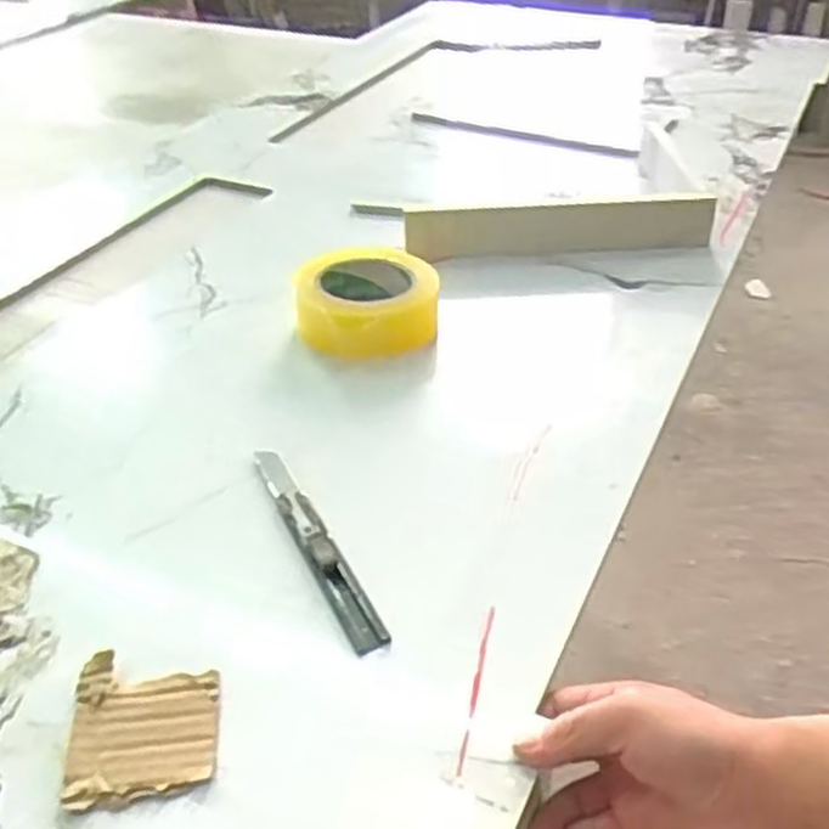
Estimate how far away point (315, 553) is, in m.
0.557
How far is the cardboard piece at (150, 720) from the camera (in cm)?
45.7
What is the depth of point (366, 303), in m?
0.714
